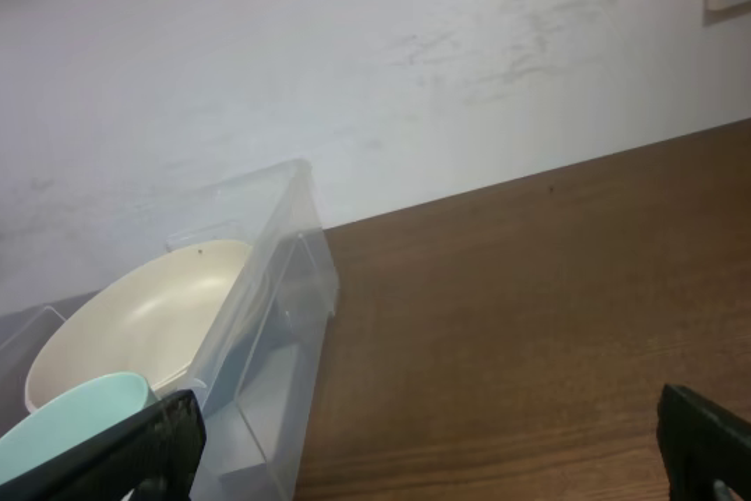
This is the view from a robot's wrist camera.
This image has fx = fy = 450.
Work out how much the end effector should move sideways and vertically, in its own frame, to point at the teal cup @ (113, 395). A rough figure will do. Left by 15 cm / down by 9 cm
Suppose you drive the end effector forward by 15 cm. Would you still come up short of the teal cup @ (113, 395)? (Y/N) N
